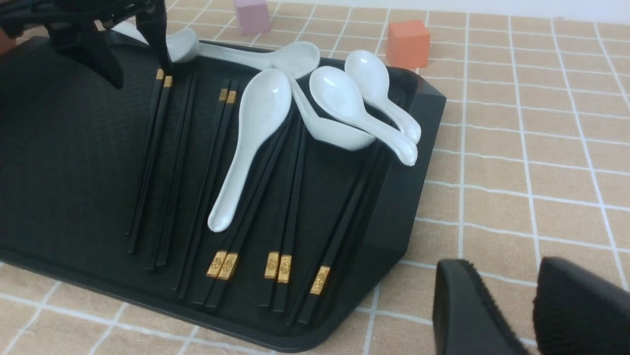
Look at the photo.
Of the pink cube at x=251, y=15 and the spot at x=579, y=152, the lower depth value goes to the spot at x=579, y=152.
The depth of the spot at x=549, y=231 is 32.8 centimetres.
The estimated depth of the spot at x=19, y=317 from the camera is 31.3 centimetres.
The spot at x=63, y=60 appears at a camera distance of 50.1 centimetres.
